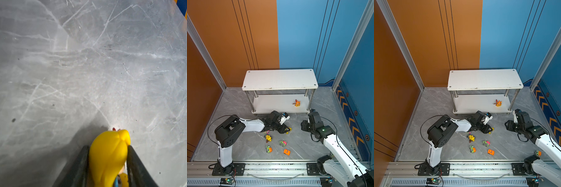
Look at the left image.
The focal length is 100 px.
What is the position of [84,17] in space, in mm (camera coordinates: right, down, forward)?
(-11, -94, 139)

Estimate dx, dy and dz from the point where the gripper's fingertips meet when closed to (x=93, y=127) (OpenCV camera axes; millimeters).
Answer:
(-12, -16, 18)

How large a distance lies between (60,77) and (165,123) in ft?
0.540

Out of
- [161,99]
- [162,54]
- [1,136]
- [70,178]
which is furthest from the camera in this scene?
[162,54]

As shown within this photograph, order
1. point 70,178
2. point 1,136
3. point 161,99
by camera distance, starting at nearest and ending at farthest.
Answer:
point 70,178 → point 1,136 → point 161,99

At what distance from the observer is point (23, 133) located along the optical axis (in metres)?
0.091

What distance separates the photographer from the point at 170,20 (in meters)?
0.247

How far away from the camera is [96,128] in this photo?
0.113m

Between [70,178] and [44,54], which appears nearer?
[70,178]

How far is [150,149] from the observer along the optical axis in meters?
0.133

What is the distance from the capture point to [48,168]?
9.2cm

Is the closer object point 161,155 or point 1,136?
point 1,136

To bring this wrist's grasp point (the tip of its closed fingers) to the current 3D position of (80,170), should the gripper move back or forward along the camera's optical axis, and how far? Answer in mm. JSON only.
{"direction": "back", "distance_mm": 23}

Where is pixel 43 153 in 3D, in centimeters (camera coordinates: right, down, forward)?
(-3.9, 4.6, 9.3)

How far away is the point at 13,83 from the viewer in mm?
96

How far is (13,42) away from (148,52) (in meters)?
0.189

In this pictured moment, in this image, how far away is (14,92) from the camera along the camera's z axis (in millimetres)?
95

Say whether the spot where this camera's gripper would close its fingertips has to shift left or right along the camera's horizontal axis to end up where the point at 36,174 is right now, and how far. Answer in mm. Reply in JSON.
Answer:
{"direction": "left", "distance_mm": 55}

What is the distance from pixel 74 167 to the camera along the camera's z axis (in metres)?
0.072

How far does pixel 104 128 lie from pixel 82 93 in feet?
0.143

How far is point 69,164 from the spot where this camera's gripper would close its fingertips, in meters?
0.034

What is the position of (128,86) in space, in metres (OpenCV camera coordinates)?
(0.050, -0.009, 0.142)

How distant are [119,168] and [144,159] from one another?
0.226 ft

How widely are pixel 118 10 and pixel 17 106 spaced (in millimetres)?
190

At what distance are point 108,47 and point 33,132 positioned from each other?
0.410 feet

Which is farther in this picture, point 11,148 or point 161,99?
point 161,99

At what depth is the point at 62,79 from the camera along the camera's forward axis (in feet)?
0.365
